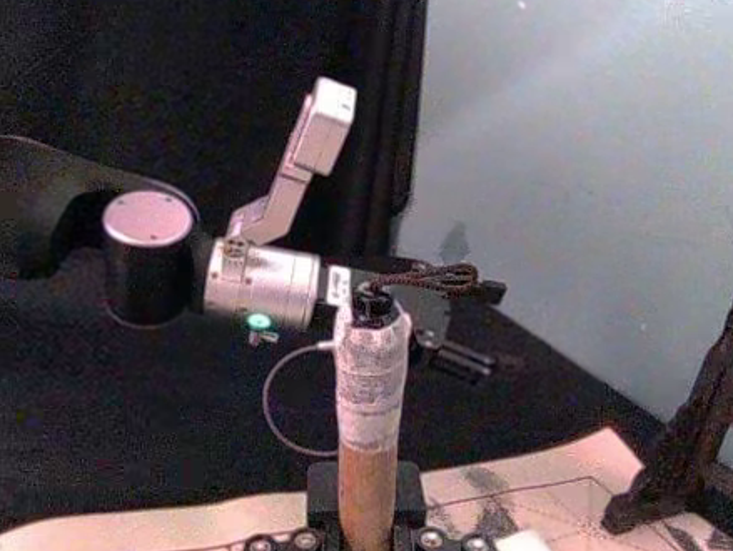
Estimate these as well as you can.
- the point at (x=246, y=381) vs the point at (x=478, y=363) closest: The point at (x=478, y=363).
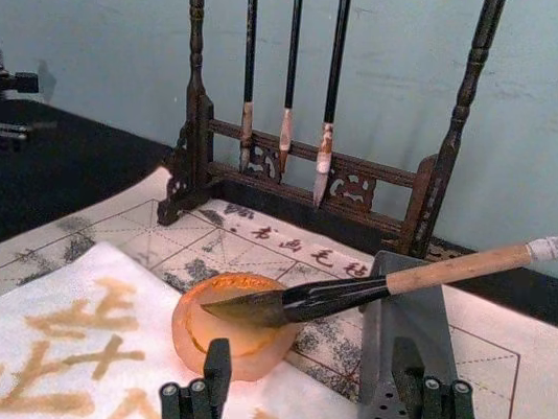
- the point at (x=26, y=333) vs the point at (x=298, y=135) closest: The point at (x=26, y=333).
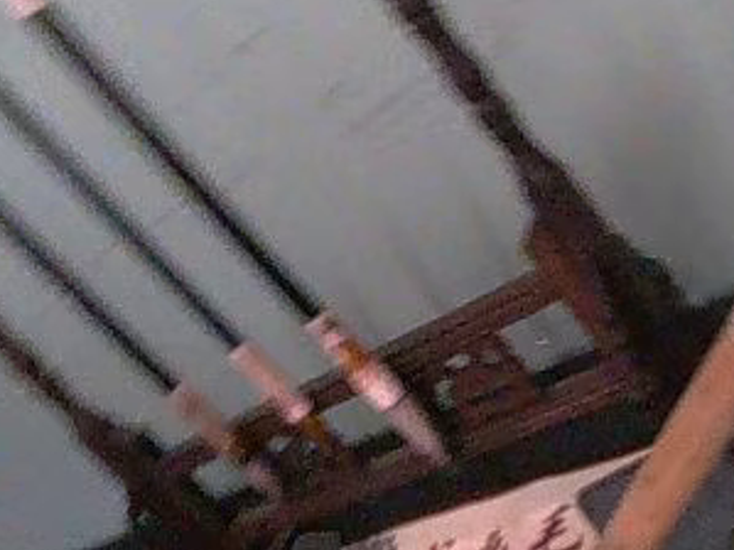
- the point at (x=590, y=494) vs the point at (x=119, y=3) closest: The point at (x=590, y=494).
